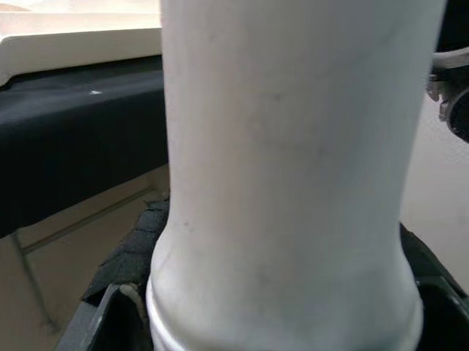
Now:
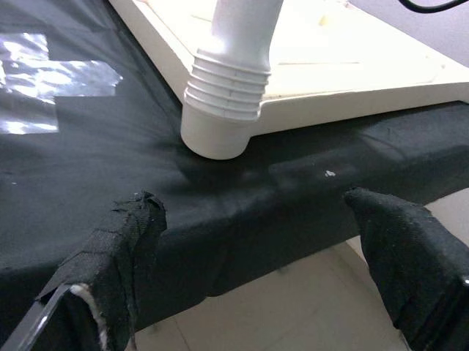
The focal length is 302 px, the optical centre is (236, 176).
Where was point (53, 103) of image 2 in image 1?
out of view
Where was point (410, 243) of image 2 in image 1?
on the gripper
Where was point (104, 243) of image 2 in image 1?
on the gripper
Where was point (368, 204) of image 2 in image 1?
on the gripper
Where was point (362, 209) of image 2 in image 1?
on the gripper
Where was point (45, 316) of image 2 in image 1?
on the gripper
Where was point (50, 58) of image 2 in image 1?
out of view
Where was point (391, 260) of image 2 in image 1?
on the gripper
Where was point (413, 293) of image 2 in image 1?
on the gripper
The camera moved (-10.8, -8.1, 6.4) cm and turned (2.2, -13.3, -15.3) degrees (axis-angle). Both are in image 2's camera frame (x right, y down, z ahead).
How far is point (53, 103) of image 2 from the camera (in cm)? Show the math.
Same point in image 1: out of view, so can't triangulate
Estimated depth ≈ 21.4 cm
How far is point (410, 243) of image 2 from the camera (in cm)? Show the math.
Same point in image 1: it moves with the camera, so can't triangulate
Estimated depth ≈ 7.3 cm
